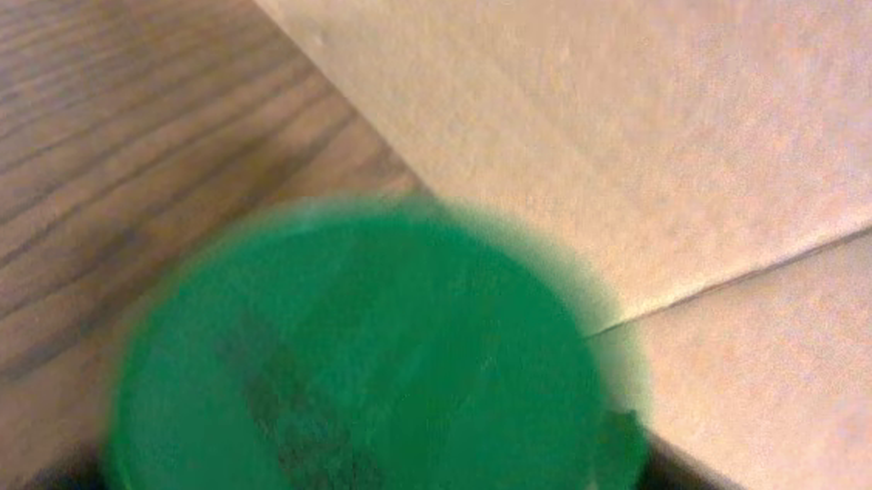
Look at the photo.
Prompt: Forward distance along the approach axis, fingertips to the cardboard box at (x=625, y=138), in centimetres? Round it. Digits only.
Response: 7

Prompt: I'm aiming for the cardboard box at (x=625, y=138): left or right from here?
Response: right

